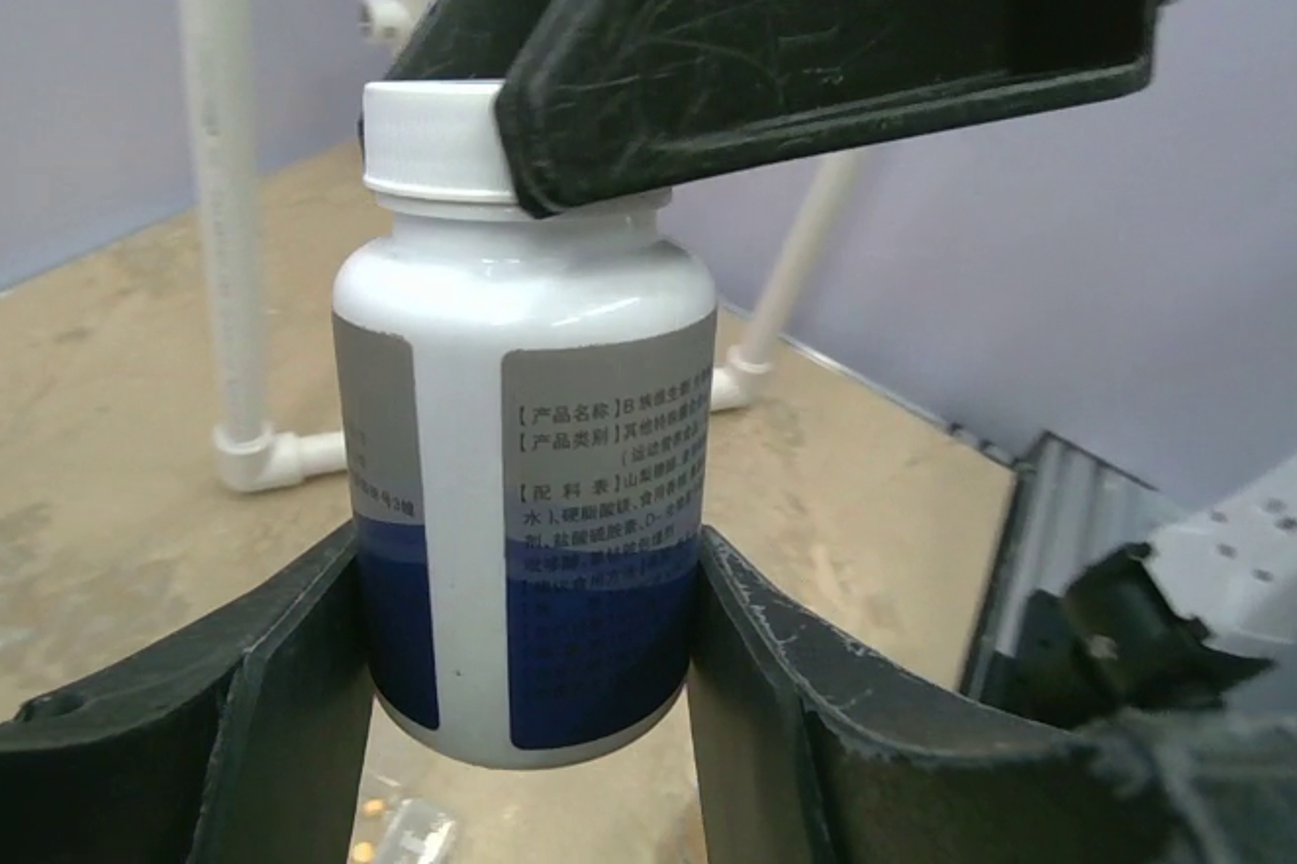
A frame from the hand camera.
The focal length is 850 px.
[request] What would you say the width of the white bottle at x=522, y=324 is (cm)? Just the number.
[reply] 4.6
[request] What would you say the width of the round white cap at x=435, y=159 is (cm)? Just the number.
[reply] 1.2
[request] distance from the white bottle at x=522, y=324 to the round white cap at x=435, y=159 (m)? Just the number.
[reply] 0.020
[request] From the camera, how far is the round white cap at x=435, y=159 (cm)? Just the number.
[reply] 9.2
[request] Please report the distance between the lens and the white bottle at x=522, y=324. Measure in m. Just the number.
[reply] 0.092
